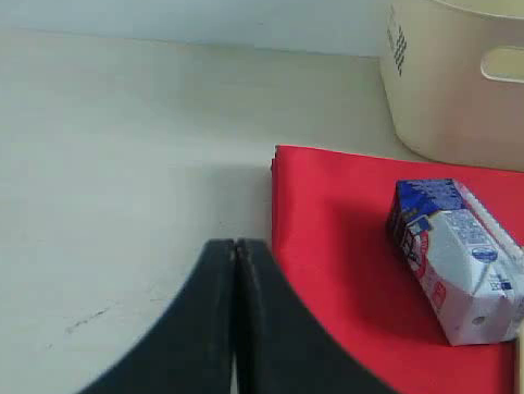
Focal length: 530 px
**What width must the gripper clear to close on the milk carton, in centimetres? Answer in a sentence.**
The width across the milk carton works out to 6.1 centimetres.

**Hey, which is nearer the camera, the milk carton or the red cloth? Answer in a sentence.**
Of the red cloth and the milk carton, the one nearer the lens is the milk carton.

**In three-dimensional space, how far apart are the red cloth @ (x=335, y=253) and the milk carton @ (x=479, y=282), in centimetres? Answer in a sentence.**
Going straight from the red cloth @ (x=335, y=253) to the milk carton @ (x=479, y=282) covers 9.7 centimetres.

